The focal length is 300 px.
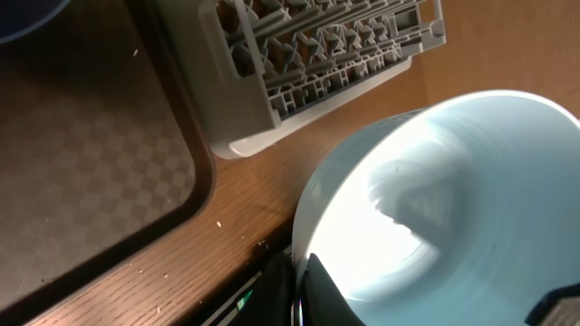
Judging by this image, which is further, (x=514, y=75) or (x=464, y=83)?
(x=464, y=83)

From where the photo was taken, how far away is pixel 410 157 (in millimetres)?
138

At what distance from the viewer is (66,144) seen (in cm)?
21.4

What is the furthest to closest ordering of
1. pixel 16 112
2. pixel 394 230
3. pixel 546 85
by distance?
pixel 546 85 → pixel 16 112 → pixel 394 230

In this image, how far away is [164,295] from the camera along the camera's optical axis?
269 mm

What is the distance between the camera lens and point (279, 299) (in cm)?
6.6

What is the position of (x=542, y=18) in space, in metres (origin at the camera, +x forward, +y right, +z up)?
(0.572, 0.491, 0.285)

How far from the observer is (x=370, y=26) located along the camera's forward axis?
1.656 feet

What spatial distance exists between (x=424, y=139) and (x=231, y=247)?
25.2 centimetres

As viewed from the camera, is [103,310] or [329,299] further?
[103,310]

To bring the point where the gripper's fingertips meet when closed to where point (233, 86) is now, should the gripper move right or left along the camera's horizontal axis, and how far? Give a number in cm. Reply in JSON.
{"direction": "left", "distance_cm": 4.8}

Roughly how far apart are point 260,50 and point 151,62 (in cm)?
12.3

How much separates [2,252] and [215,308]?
0.18 m

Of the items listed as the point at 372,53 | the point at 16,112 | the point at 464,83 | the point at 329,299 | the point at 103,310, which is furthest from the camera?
the point at 464,83

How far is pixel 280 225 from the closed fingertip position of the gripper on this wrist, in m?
0.29

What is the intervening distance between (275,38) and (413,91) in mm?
461

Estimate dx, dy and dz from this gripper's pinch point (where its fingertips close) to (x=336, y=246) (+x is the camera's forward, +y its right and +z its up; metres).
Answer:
(0.044, 0.022, -0.006)

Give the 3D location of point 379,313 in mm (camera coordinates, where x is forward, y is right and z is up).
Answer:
(141, 42, -72)

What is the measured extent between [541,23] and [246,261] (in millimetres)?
712

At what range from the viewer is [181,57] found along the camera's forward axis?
0.859ft

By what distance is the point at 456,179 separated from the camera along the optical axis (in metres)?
0.14

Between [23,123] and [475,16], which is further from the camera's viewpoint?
[475,16]

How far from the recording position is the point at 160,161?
0.26 m

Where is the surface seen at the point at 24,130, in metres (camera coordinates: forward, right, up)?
(0.198, -0.182, 0.022)

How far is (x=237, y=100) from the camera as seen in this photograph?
0.806 ft

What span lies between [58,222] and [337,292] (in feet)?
0.75

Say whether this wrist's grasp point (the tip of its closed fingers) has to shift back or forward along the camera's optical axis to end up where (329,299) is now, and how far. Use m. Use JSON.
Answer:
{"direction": "back", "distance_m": 0.030}
